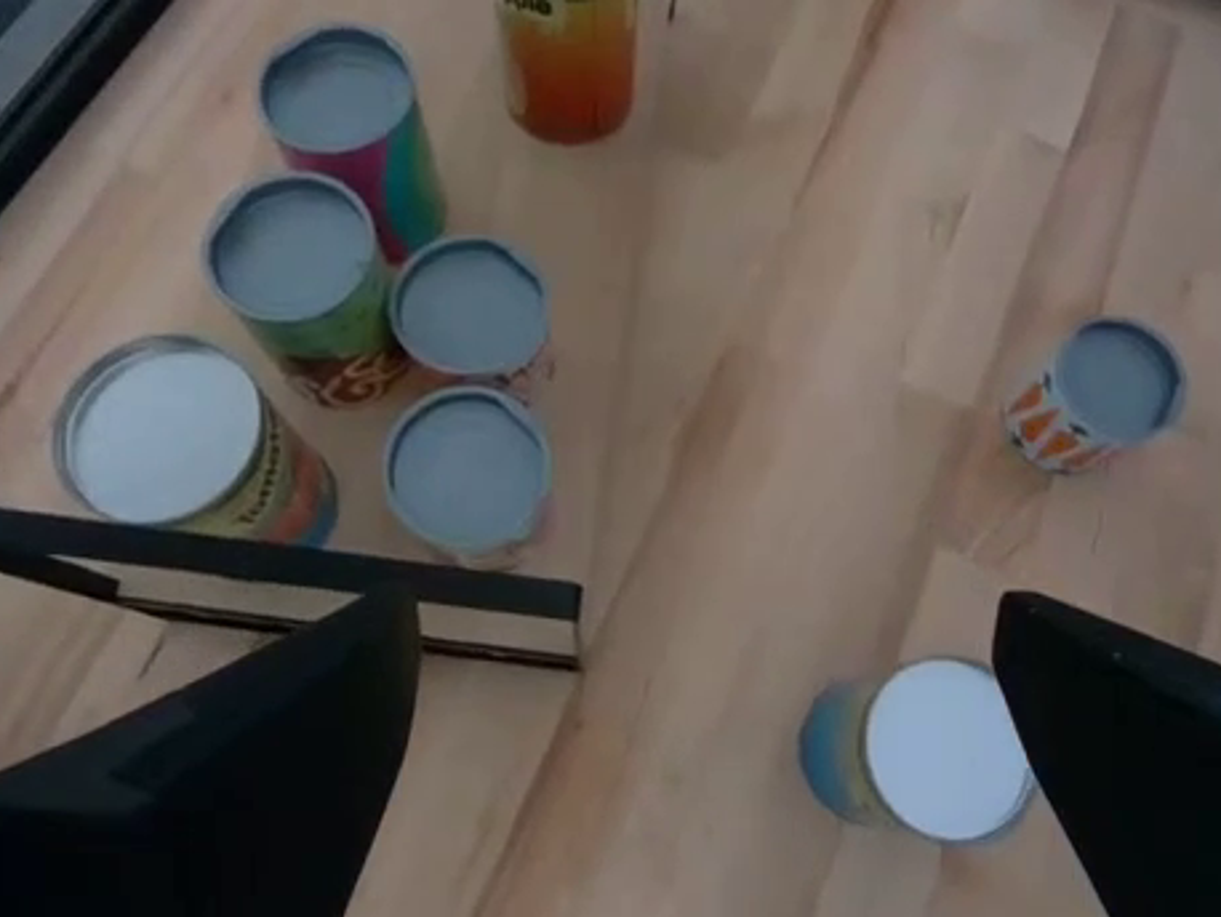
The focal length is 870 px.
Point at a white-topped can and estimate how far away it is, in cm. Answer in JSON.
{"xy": [913, 758], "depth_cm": 31.4}
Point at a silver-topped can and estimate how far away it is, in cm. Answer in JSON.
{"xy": [467, 305], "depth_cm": 35.3}
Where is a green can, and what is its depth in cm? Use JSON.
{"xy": [297, 267], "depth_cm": 32.3}
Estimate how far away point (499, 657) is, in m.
0.386
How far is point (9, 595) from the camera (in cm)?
39.5
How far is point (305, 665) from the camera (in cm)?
8.0
